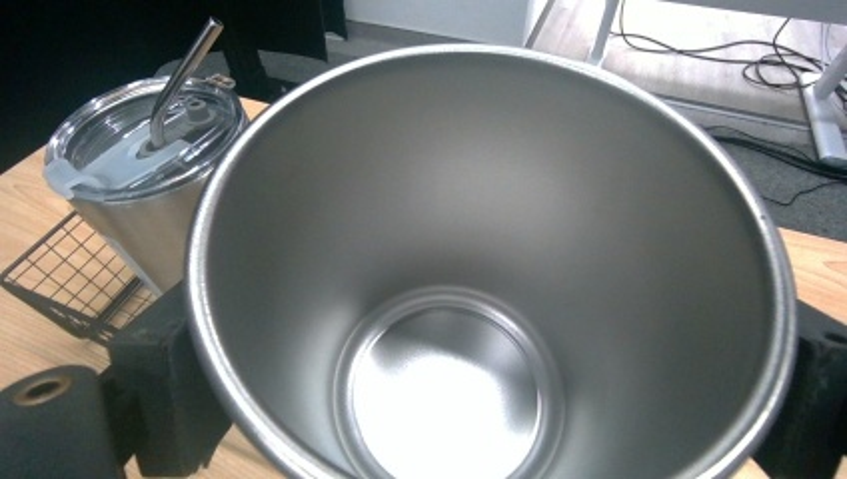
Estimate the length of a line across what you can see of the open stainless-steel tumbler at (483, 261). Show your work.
Physical size ≈ 8.9 cm
Endpoints: (190, 261), (786, 261)
Size in pixels = 786 - 190 = 596 px
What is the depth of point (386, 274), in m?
0.120
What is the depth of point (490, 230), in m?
0.115
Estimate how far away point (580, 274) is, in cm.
10.4
